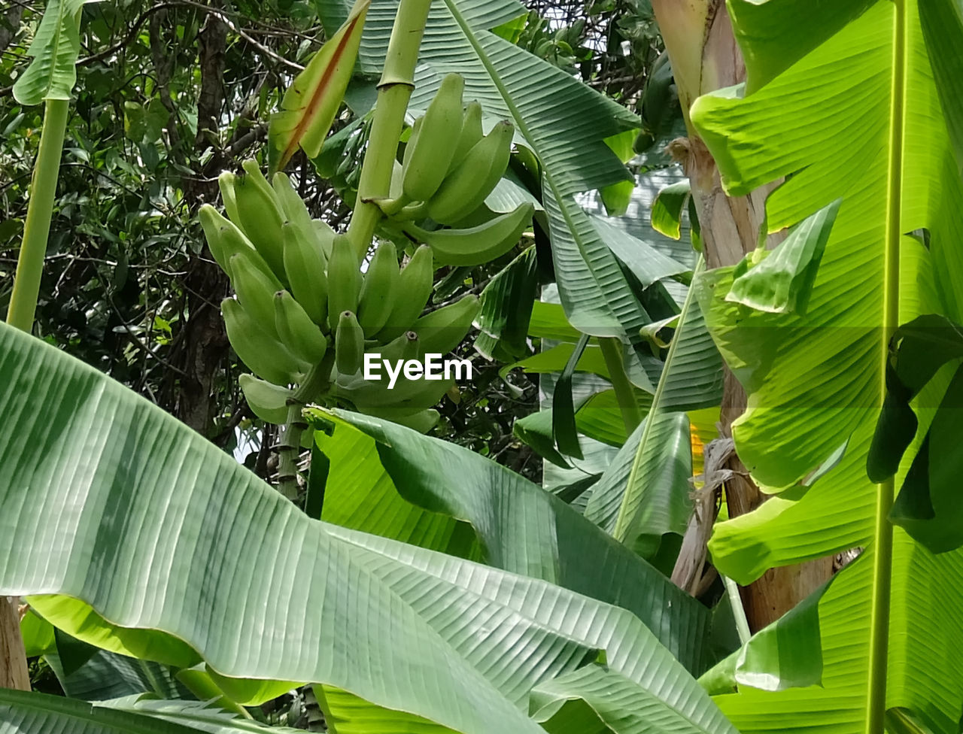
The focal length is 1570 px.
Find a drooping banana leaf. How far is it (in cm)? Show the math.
Position in the image: (530, 529)
Edge pixels: (323, 414), (704, 633)
Size in pixels = sqrt((704 - 323)^2 + (633 - 414)^2) = 439 px
Actual size ≈ 56.6 cm
Depth = focal length * actual size / size in pixels = 1570 * 56.6 / 439 = 202.4 cm
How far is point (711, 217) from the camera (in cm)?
210.6
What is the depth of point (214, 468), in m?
1.678
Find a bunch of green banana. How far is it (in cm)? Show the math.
Position in the image: (342, 289)
Edge pixels: (244, 376), (509, 136)
Size in pixels = sqrt((509 - 244)^2 + (376 - 136)^2) = 358 px
Actual size ≈ 52.5 cm
Depth = focal length * actual size / size in pixels = 1570 * 52.5 / 358 = 230.2 cm
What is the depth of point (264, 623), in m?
1.570
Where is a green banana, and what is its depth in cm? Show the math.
Position in the image: (475, 239)
Edge pixels: (432, 249), (528, 225)
Size in pixels = sqrt((528 - 432)^2 + (249 - 225)^2) = 99 px
Actual size ≈ 15.4 cm
Depth = focal length * actual size / size in pixels = 1570 * 15.4 / 99 = 244.2 cm
